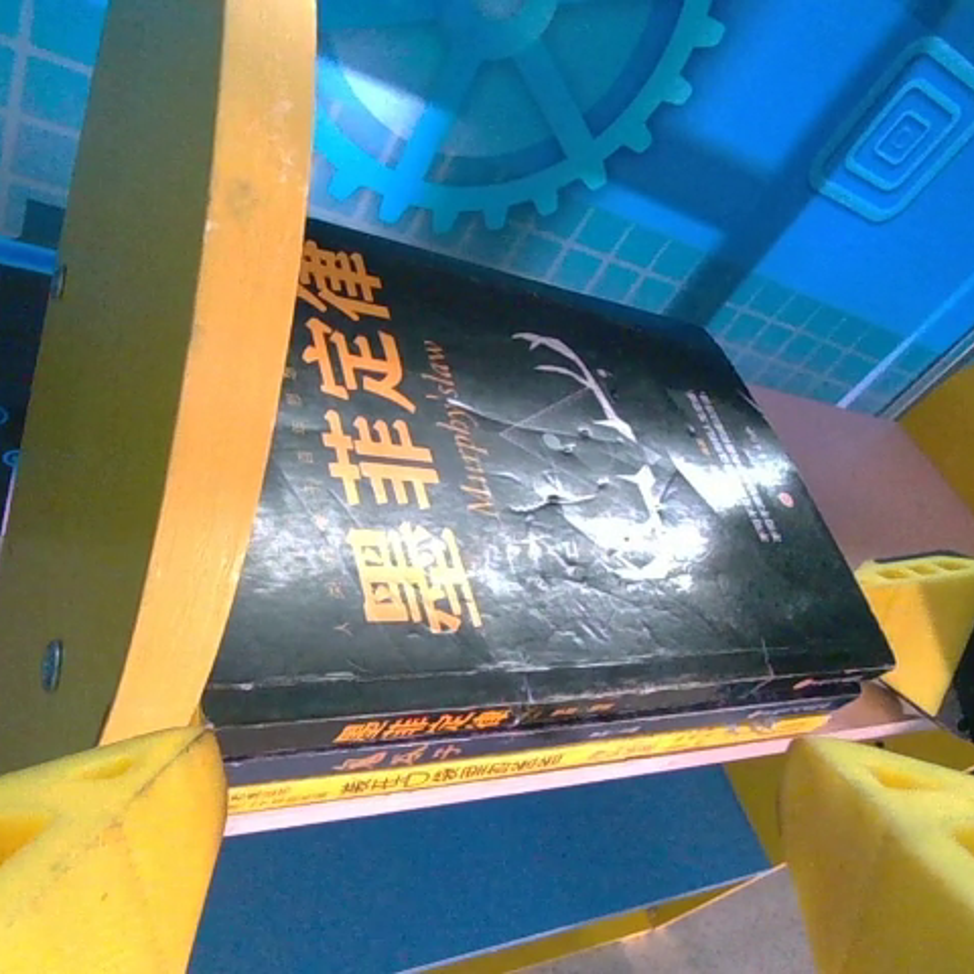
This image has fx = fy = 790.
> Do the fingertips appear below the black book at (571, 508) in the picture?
yes
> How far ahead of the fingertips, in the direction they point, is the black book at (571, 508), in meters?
about 0.11 meters
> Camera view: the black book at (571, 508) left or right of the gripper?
right
